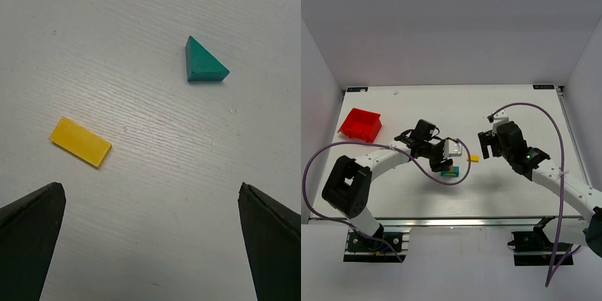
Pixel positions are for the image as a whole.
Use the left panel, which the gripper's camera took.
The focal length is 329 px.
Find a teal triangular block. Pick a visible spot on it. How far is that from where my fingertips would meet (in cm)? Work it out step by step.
Where the fingertips would meet: pixel (151, 192), depth ≈ 14.9 cm
Teal triangular block: pixel (204, 61), depth ≈ 29.3 cm
Forward = object depth − fingertip depth = 29.3 − 14.9 = 14.4 cm
Right of the fingertips ≈ 4.2 cm
Down from the fingertips ≈ -10.1 cm
Total distance = √(forward² + right² + down²) = √(14.4² + 4.2² + (-10.1)²) = 18.1 cm
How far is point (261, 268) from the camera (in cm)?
11.7
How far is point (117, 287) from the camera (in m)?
0.289
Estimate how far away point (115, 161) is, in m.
0.300
